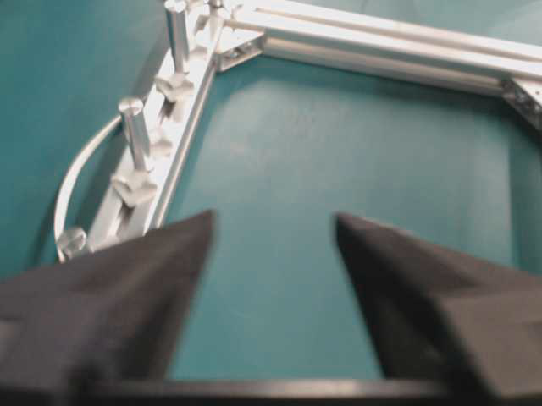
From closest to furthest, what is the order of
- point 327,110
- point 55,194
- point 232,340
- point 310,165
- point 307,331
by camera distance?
point 307,331, point 232,340, point 55,194, point 310,165, point 327,110

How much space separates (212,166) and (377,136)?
11.9 centimetres

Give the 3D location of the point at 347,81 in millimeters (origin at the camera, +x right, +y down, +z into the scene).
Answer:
(66, -91, 411)

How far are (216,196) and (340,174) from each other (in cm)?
8.5

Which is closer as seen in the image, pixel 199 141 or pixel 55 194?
pixel 55 194

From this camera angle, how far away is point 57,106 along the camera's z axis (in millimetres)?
382

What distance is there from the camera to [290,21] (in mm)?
400

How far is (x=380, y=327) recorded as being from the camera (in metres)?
0.089

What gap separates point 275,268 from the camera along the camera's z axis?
0.323 metres

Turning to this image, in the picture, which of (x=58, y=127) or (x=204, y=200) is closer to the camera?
(x=204, y=200)

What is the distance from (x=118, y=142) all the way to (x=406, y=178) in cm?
19.7

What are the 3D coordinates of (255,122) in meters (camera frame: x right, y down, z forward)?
(-0.005, -0.056, 0.385)

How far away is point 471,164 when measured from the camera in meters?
0.374

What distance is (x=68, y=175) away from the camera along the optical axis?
34.8cm

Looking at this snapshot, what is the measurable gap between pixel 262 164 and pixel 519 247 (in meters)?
0.174

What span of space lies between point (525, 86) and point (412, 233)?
0.146 meters

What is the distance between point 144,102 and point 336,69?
149 mm

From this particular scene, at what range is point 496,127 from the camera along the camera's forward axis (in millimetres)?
394

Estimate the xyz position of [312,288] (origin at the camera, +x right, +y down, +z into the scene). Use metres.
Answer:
(0.010, 0.018, 0.110)

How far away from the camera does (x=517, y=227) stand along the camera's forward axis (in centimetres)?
34.9

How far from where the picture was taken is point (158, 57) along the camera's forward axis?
415 mm

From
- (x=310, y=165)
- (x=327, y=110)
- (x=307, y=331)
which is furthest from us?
(x=327, y=110)

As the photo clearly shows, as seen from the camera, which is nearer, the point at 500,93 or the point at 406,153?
the point at 406,153
